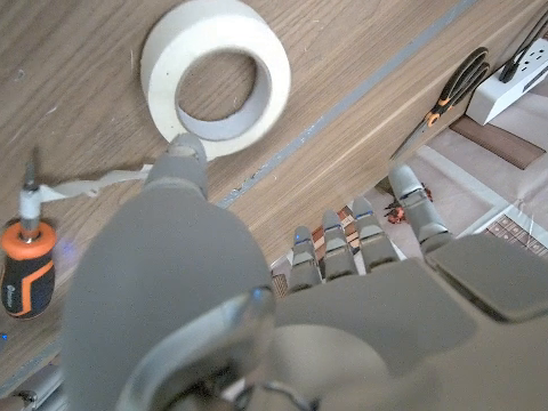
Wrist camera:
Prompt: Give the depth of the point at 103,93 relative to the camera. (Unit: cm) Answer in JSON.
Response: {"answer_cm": 19.1}

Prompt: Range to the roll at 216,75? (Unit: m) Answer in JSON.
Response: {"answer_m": 0.223}

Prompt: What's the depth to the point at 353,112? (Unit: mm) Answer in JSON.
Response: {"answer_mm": 347}

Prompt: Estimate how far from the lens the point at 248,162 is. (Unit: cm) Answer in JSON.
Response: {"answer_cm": 31.4}

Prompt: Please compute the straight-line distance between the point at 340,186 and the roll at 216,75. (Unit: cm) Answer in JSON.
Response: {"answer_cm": 32.2}

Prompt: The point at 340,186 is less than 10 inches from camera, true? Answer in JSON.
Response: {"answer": false}

